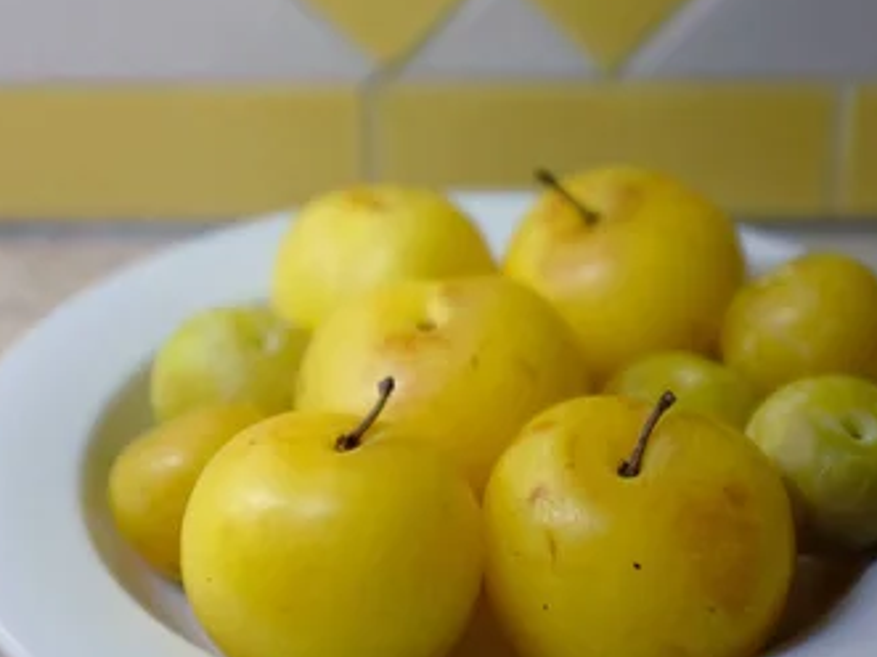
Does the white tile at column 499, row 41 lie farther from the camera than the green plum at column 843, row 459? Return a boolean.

True

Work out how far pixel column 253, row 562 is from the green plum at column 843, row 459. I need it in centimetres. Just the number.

13.1

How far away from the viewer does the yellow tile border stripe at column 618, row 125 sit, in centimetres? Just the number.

76.2

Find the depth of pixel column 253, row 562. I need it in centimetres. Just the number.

53.0

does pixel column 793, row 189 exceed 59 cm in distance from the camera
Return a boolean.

True

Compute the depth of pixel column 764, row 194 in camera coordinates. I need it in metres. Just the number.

0.770

